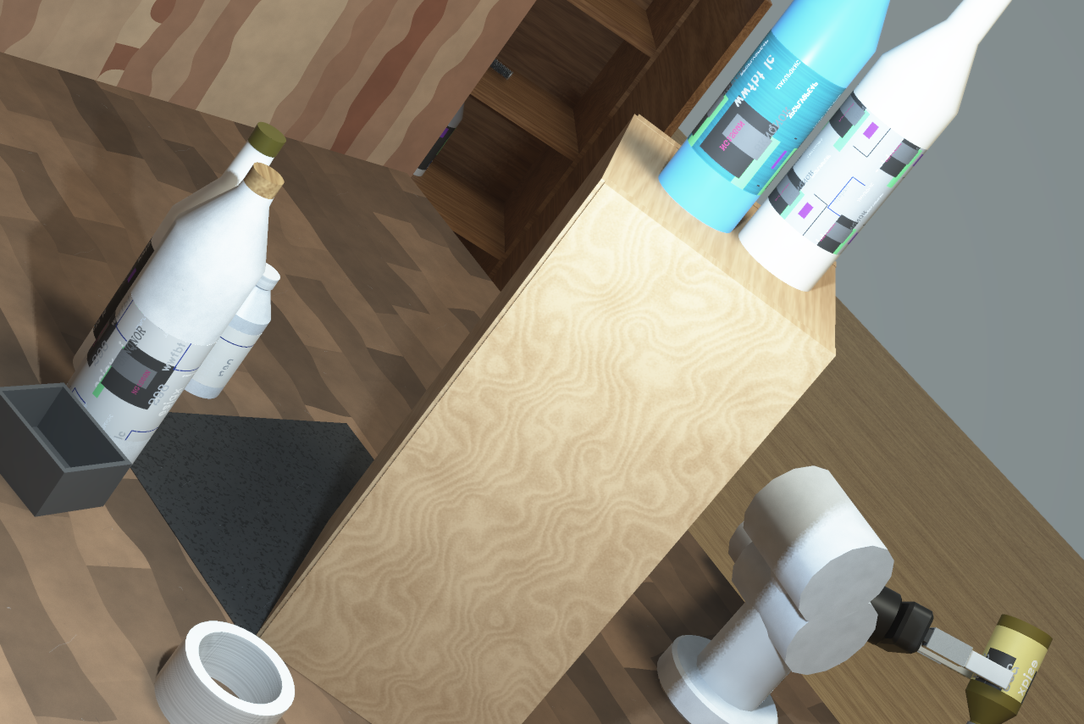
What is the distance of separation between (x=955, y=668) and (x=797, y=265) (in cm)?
95.0

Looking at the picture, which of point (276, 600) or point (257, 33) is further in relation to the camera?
point (257, 33)

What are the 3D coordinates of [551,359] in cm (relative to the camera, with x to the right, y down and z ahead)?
(0.8, -0.2, 144.5)

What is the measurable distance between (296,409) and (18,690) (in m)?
0.64

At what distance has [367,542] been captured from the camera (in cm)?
152.4

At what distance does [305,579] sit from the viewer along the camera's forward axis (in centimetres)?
154.4

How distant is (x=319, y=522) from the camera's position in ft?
5.87

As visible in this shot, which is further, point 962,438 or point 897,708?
point 962,438

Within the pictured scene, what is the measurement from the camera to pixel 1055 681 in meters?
4.89

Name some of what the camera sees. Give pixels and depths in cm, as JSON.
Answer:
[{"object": "bin", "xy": [65, 442], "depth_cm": 160.4}]

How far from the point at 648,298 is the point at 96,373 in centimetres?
50.5

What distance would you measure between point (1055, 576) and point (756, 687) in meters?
3.95

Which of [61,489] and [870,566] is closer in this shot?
[61,489]

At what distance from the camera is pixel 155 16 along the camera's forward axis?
2.28 metres

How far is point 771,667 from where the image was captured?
1921 mm

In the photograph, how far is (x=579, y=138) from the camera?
10.991ft

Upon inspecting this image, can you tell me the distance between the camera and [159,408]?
1.61 meters

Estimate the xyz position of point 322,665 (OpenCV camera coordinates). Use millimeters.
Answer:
(-188, 260, 1570)
